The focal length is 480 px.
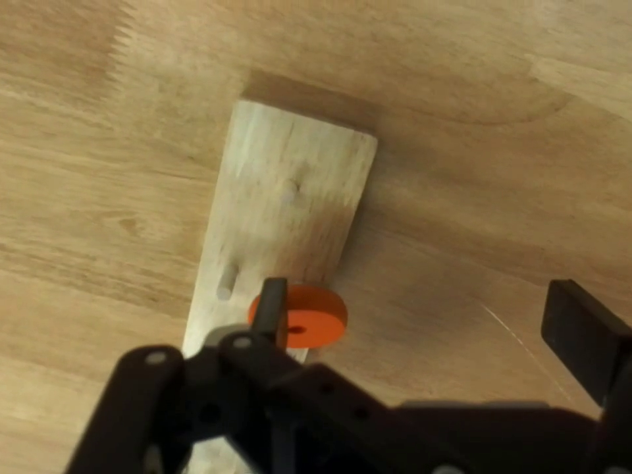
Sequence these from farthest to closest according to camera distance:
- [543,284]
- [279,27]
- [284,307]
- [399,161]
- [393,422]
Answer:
[543,284]
[399,161]
[279,27]
[284,307]
[393,422]

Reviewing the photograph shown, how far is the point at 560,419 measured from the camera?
3.59 inches

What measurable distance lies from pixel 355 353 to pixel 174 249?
3.78 inches

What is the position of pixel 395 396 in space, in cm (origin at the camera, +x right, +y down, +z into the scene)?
(4.0, 8.0, 24.0)

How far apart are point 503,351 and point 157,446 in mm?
187

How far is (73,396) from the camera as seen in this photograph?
0.767 feet

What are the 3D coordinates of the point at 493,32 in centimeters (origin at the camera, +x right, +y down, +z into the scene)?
(6.4, -7.4, 17.4)

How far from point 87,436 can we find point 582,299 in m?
0.129

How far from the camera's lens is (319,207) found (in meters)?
0.187

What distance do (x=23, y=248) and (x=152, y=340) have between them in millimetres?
66

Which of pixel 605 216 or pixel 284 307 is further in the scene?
pixel 605 216

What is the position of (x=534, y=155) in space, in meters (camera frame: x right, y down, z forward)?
(0.088, -0.033, 0.192)

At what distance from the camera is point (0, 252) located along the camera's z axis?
20.3 cm

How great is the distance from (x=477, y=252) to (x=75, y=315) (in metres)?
0.179

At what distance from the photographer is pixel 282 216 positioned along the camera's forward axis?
7.40 inches

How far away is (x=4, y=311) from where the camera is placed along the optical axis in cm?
21.4

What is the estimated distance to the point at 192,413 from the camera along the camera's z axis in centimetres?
11.1

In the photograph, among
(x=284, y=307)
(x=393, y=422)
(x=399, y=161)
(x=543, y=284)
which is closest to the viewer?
(x=393, y=422)

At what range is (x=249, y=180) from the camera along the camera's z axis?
182 mm

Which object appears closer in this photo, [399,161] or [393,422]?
[393,422]

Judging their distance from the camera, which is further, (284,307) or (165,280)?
(165,280)

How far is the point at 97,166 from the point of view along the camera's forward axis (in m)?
0.189

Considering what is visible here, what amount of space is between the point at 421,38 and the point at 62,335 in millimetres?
197
